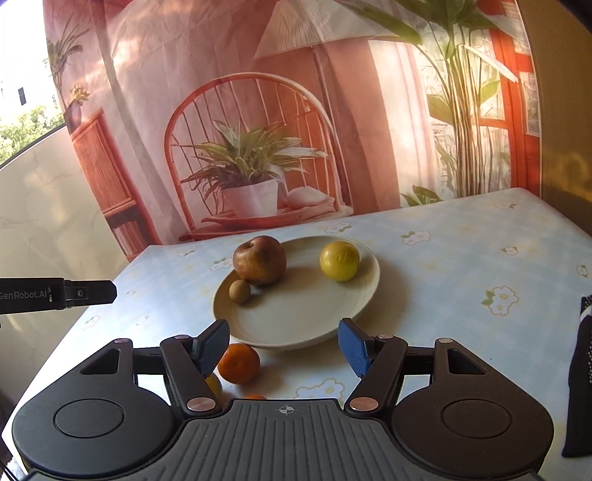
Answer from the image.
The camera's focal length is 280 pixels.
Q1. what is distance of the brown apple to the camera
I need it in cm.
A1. From the viewpoint of this photo, the brown apple is 33.0 cm away.

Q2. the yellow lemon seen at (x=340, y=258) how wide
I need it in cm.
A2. In reality, the yellow lemon seen at (x=340, y=258) is 4.4 cm wide.

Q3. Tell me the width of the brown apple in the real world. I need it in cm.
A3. Width-wise, the brown apple comes in at 6.5 cm.

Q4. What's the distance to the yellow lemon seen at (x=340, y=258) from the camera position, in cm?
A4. The distance from the camera to the yellow lemon seen at (x=340, y=258) is 30.0 cm.

